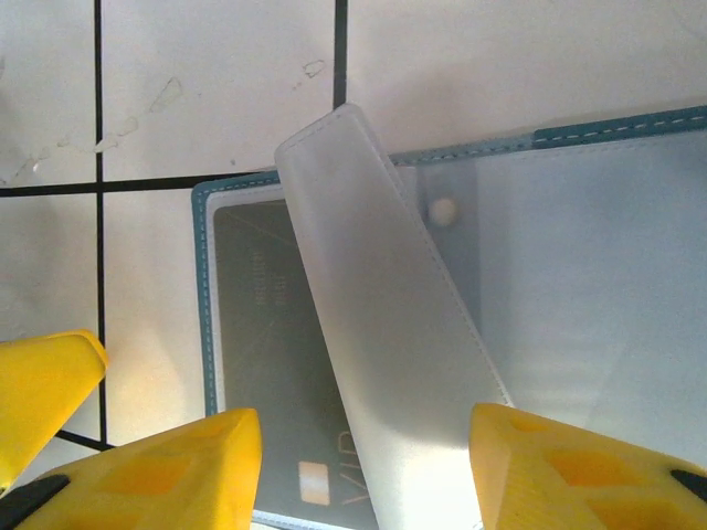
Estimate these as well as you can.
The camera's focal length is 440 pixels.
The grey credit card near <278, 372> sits 0.033 metres from the gripper's fingertips.
